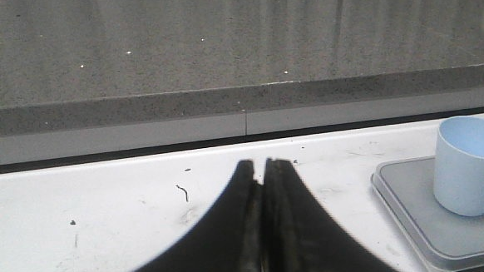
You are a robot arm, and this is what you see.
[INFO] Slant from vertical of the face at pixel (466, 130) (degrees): 31 degrees
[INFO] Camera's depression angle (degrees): 34 degrees
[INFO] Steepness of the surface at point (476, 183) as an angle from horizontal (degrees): 79 degrees
